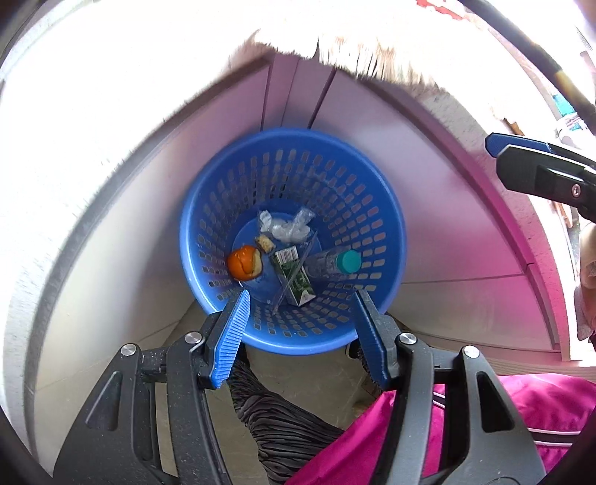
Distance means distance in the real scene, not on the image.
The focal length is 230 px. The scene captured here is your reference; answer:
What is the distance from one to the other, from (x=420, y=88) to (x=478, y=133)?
0.061m

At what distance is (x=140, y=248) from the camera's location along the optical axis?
196 millimetres

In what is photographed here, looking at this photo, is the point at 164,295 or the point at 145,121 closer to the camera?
the point at 145,121

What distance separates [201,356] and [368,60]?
0.640 feet

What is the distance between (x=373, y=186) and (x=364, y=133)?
0.069 m

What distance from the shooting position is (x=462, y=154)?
17.9 centimetres

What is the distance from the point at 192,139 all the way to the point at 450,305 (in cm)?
56.2

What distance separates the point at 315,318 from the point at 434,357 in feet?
0.851

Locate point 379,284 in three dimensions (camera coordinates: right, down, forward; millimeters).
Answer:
(97, 58, 260)

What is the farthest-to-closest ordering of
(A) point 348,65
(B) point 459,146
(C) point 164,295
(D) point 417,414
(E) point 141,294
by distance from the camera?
(C) point 164,295 → (E) point 141,294 → (B) point 459,146 → (A) point 348,65 → (D) point 417,414

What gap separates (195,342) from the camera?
0.070 metres

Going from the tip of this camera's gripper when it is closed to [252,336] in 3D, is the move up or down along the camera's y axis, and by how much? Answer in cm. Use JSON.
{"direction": "down", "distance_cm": 6.3}

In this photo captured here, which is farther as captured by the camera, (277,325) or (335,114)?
(277,325)

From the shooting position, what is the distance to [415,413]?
0.040 meters

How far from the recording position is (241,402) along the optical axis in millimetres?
419

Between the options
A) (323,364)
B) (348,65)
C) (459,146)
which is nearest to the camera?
(348,65)

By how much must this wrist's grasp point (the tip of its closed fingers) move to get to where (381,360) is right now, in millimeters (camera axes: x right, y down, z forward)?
(28, 8, -64)

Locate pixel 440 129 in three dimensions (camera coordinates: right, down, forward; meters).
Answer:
(0.141, -0.106, 0.179)

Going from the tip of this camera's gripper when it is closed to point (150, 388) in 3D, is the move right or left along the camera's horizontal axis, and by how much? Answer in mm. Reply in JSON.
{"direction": "left", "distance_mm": 53}

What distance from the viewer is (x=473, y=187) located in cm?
19.9

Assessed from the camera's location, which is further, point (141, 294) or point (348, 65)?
point (141, 294)

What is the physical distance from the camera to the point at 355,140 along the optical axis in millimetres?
273

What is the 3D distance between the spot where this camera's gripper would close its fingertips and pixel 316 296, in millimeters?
293

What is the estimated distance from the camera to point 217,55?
9.5cm

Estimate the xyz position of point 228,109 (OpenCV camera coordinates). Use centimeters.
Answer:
(-6.6, -11.9, 18.4)

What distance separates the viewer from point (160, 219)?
0.205 m

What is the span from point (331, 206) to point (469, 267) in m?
0.262
